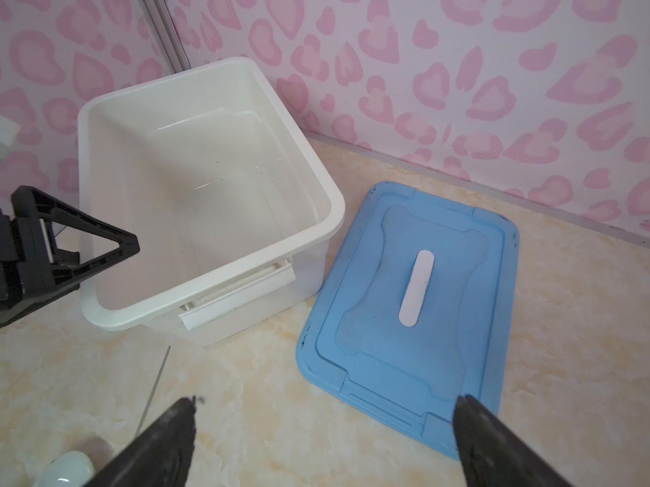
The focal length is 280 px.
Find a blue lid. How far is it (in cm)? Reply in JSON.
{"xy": [399, 372], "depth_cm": 33.9}
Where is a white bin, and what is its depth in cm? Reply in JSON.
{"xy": [204, 173], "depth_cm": 48.9}
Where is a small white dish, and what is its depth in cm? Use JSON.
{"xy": [70, 471], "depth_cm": 30.6}
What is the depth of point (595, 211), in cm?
45.7
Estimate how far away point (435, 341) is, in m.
0.355
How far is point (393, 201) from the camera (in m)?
0.466
